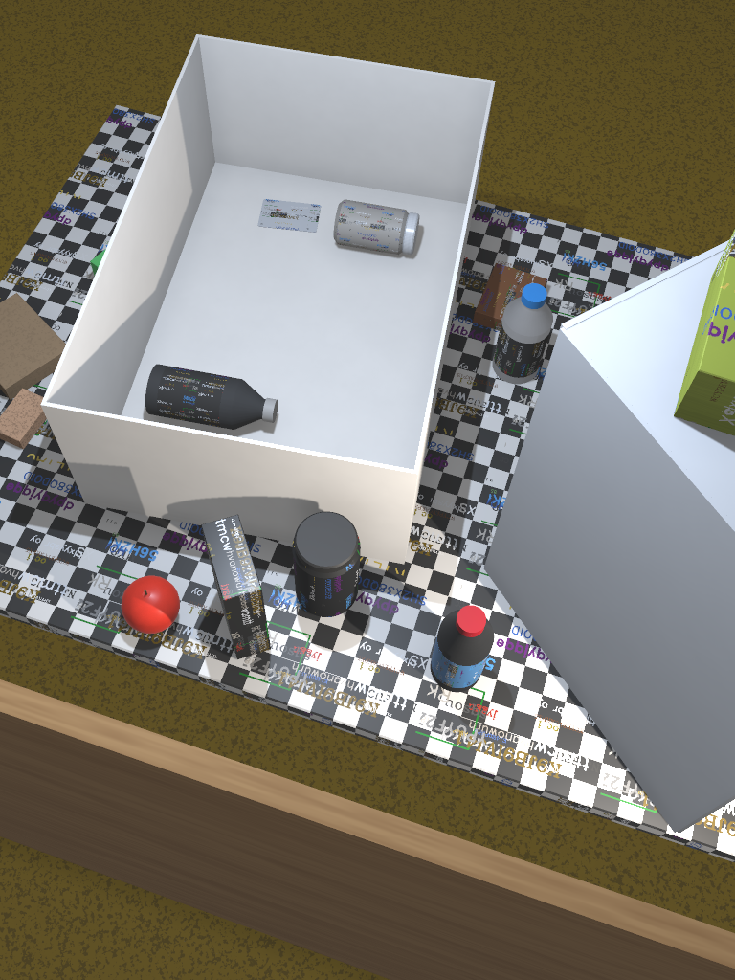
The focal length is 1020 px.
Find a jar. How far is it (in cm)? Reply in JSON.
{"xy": [326, 564], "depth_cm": 107.4}
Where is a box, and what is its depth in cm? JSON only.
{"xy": [237, 586], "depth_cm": 101.9}
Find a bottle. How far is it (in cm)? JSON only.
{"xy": [461, 649], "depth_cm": 105.5}
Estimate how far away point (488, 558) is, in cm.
119.9
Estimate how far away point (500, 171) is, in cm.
245.2
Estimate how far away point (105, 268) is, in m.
1.163
